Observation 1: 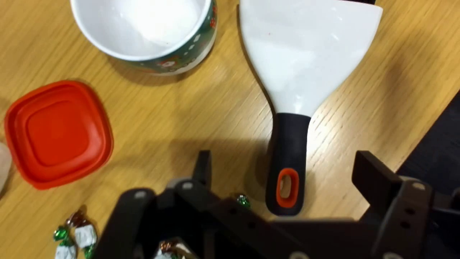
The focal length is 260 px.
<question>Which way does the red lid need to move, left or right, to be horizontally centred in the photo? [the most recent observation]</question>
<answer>right</answer>
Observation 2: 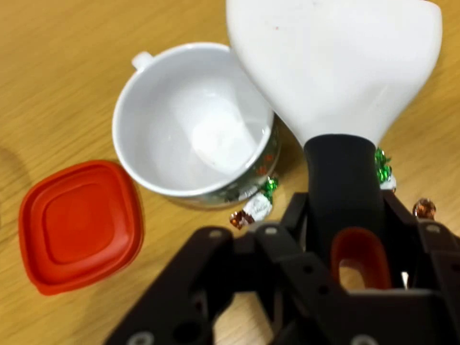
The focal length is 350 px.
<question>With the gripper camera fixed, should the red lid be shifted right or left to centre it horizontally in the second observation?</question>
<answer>right</answer>
